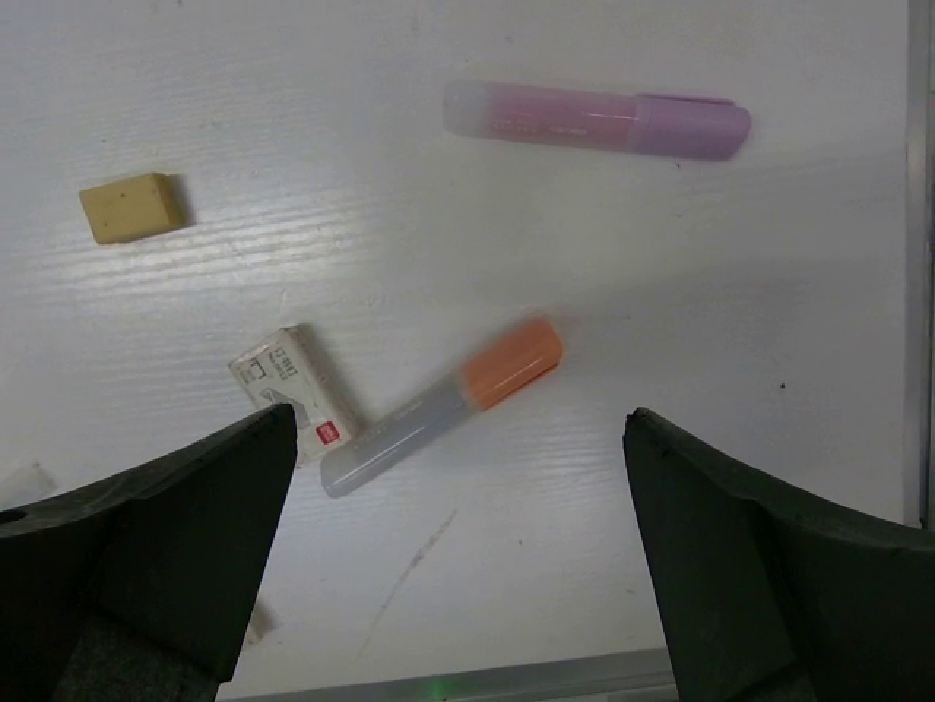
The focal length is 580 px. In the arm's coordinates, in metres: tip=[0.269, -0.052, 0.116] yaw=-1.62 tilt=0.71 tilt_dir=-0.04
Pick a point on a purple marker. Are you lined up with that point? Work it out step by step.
Purple marker: pixel (661, 125)
Where the gripper would land if lowered vertically: (470, 353)
Offset right in the picture ≈ 0.075 m
Offset up in the picture ≈ 0.093 m
Picture right, in the arm's axes = (cos(yaw), sin(yaw)) = (cos(-1.62), sin(-1.62)) = (-0.049, -0.999)
Picture up, in the arm's axes = (-sin(yaw), cos(yaw)) = (0.999, -0.049)
Move = offset right × picture right + offset up × picture up = 0.075 × (-0.049, -0.999) + 0.093 × (0.999, -0.049) = (0.089, -0.079) m
New position = tip + move = (0.269, -0.052) + (0.089, -0.079) = (0.358, -0.131) m
Distance to move = √(0.089² + (-0.079)²) = 0.119 m
Lined up (within 0.02 m)? 0.119 ≥ 0.02, so no
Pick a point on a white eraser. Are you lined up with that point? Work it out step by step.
White eraser: pixel (278, 372)
Where the gripper would land if lowered vertically: (470, 353)
Offset right in the picture ≈ -0.080 m
Offset up in the picture ≈ -0.007 m
Picture right, in the arm's axes = (cos(yaw), sin(yaw)) = (cos(-1.62), sin(-1.62)) = (-0.049, -0.999)
Picture up, in the arm's axes = (-sin(yaw), cos(yaw)) = (0.999, -0.049)
Move = offset right × picture right + offset up × picture up = -0.080 × (-0.049, -0.999) + (-0.007) × (0.999, -0.049) = (-0.003, 0.080) m
New position = tip + move = (0.269, -0.052) + (-0.003, 0.080) = (0.266, 0.028) m
Distance to move = √((-0.003)² + 0.080²) = 0.080 m
Lined up (within 0.02 m)? 0.080 ≥ 0.02, so no
